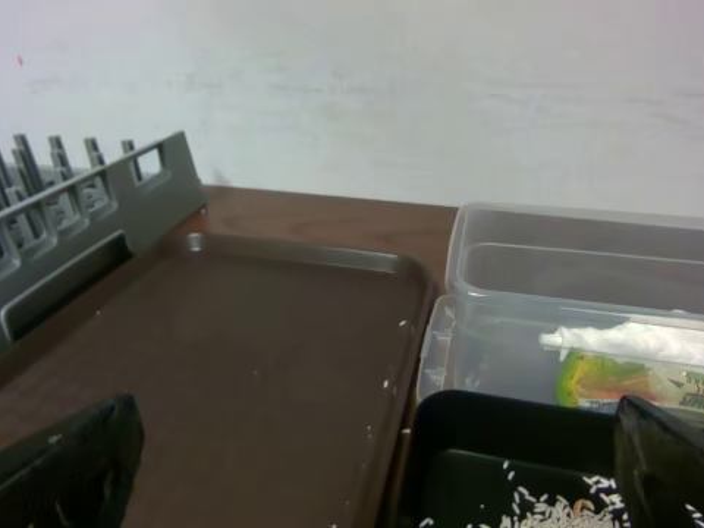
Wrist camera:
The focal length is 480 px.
Operator: Identify the one closer to the camera: point 314,289 or point 666,275.
Robot: point 666,275
Operator: Find out if point 132,446 is farther than 6 cm from the camera
Robot: yes
Operator: Straight-line distance, point 132,446 to point 666,275? (in cm)
Robot: 38.0 cm
Operator: Depth of point 355,267 from the viewer? (in cm)
Robot: 47.8 cm
Operator: Estimate how far from the lens point 226,333 is. (in cm)
Robot: 39.4 cm
Operator: How far does point 404,167 lie from the point of view of this shot? (in cm)
Robot: 60.4 cm
Operator: How far is point 404,167 from point 314,289? (in cm)
Robot: 23.8 cm
